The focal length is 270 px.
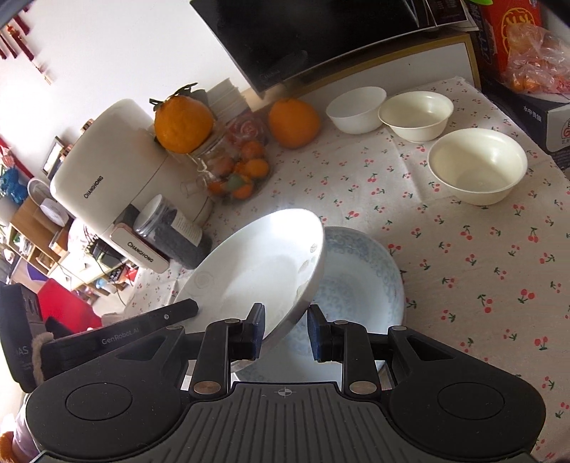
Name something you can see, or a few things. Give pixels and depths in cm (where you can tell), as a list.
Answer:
- blue-patterned plate (359, 285): 22.9 cm
- microwave (321, 31): 33.8 cm
- white bowl (356, 108)
- white plate (256, 275)
- bench (480, 249): 20.1 cm
- air fryer (107, 177): 34.6 cm

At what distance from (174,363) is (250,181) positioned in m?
0.40

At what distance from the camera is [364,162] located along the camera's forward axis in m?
0.36

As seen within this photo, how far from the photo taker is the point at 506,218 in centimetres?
19.7

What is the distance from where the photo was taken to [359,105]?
1.358 feet

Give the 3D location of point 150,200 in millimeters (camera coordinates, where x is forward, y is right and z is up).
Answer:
(394, -224, 75)

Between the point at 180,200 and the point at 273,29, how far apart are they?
33.8 centimetres

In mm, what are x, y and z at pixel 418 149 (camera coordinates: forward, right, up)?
(314, 180, 131)

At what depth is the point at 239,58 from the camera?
37.9cm

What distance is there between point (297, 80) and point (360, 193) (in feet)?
1.08

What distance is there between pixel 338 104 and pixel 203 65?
0.36 m

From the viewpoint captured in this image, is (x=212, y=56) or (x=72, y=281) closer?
(x=212, y=56)

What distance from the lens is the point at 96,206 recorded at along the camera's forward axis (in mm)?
361

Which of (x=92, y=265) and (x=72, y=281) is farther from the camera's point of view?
(x=72, y=281)

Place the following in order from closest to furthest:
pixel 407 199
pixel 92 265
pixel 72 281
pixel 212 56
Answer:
pixel 407 199, pixel 212 56, pixel 92 265, pixel 72 281

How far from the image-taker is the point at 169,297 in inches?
15.97

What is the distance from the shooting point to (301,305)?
0.414ft

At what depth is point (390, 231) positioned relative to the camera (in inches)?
10.61
